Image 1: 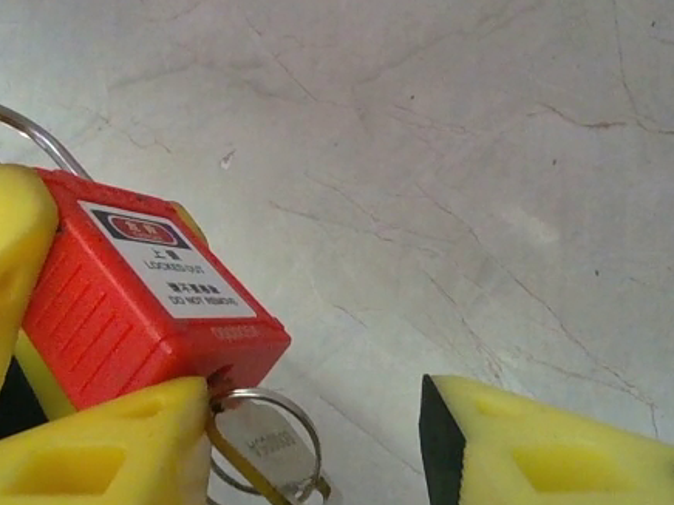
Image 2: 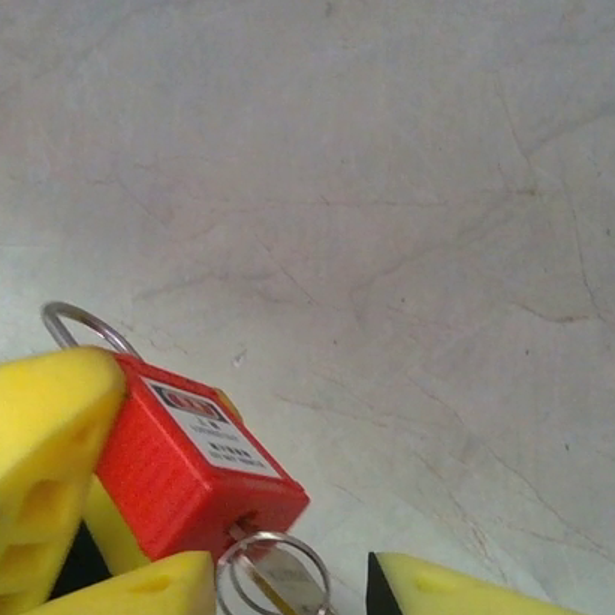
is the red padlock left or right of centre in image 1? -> left
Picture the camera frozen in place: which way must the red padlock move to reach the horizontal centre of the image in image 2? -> right
